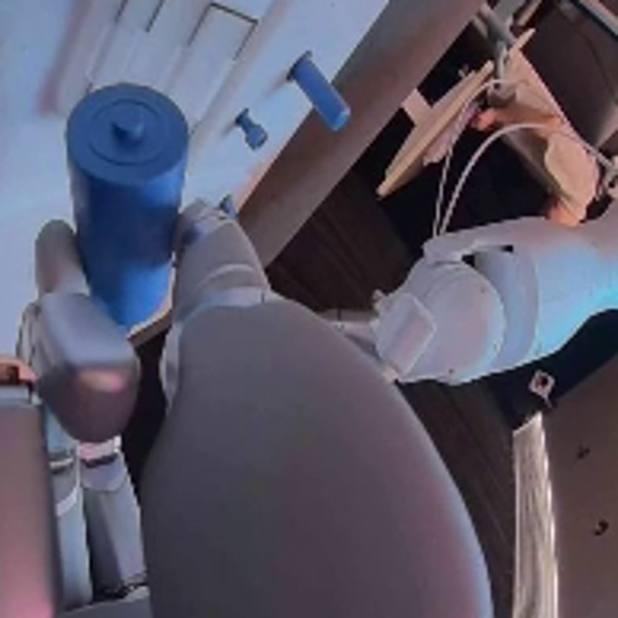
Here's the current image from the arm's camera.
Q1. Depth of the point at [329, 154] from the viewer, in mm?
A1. 592 millimeters

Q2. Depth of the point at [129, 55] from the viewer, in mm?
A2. 130 millimeters

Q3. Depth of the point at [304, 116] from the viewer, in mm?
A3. 372 millimeters

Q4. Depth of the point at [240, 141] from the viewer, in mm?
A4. 285 millimeters

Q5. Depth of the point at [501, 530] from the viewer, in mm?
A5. 2274 millimeters

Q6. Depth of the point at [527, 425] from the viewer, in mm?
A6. 3208 millimeters

